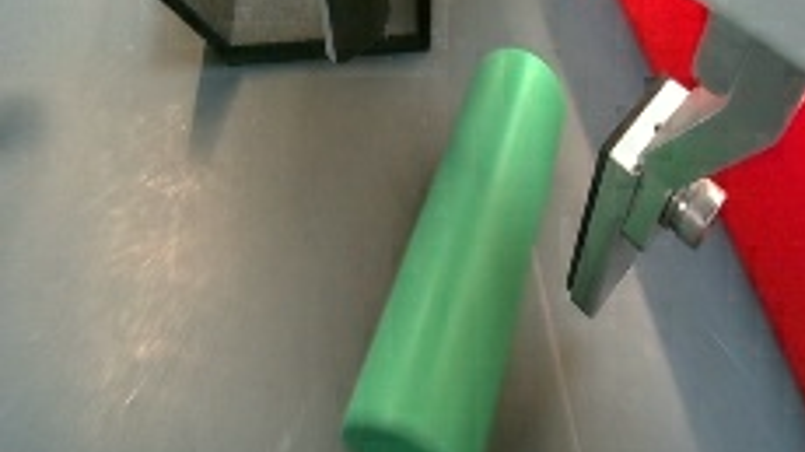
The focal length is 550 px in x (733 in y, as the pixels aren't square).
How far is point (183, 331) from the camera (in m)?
0.156
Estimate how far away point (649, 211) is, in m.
0.117
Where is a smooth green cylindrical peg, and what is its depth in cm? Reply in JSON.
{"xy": [421, 411], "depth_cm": 11.4}
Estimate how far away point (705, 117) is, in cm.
10.0
